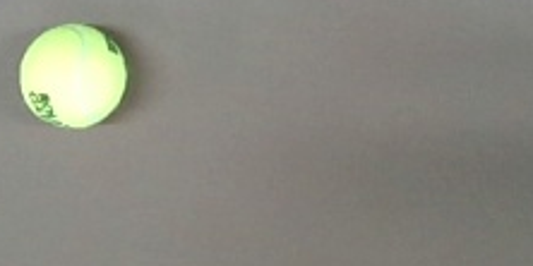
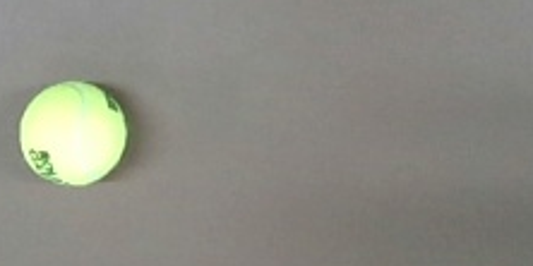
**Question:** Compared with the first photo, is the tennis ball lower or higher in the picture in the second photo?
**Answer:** lower

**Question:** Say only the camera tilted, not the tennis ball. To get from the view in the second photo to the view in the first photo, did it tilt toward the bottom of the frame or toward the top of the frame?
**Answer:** toward the bottom of the frame

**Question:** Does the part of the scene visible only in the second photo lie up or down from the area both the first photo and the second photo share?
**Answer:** up

